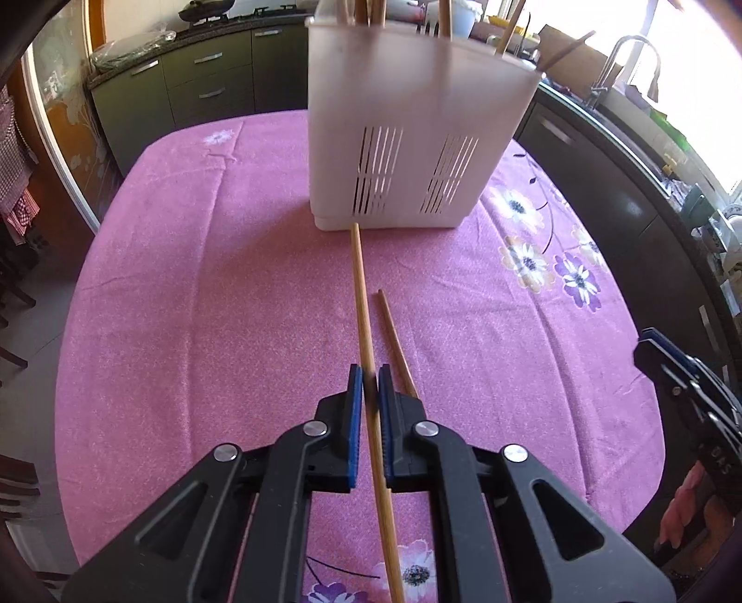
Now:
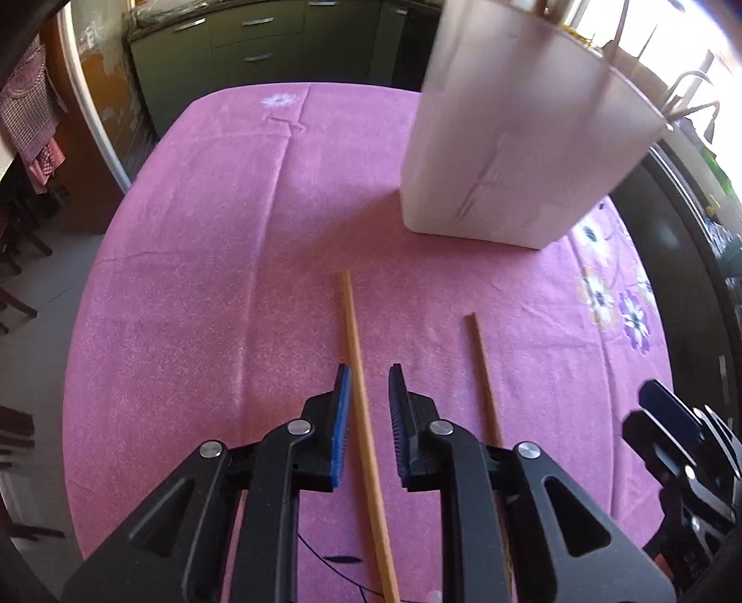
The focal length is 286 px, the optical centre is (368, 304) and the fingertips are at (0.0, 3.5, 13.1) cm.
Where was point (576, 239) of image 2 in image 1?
[498, 213]
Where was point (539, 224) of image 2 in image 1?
[440, 203]
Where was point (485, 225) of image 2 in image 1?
[387, 213]
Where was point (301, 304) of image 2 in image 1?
[230, 302]
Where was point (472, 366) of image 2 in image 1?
[382, 337]
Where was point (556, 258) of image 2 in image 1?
[473, 233]
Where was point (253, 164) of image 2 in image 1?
[194, 197]
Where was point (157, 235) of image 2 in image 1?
[122, 264]
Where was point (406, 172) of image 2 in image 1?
[310, 182]
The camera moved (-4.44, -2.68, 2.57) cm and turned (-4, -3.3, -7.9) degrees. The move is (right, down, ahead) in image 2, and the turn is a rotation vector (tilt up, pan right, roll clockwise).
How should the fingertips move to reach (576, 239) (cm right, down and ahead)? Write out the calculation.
In image 1: (498, 213)
Lens distortion: too large to triangulate
Estimated depth ≈ 22.5 cm
Right of the camera ≈ 20.8 cm
Down from the camera ≈ -6.4 cm
Offset = (right, down, depth) - fingertips = (20.8, -6.4, 22.5) - (0.0, 3.5, 13.1) = (20.8, -9.9, 9.4) cm
Would closing now pinch that exact spot? no
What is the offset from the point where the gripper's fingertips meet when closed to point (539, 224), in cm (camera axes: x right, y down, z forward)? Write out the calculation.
In image 1: (440, 203)
Lens distortion: too large to triangulate
Estimated depth ≈ 17.4 cm
Right of the camera ≈ 12.4 cm
Down from the camera ≈ -5.7 cm
Offset = (right, down, depth) - fingertips = (12.4, -5.7, 17.4) - (0.0, 3.5, 13.1) = (12.4, -9.2, 4.3) cm
Would closing now pinch that exact spot? no
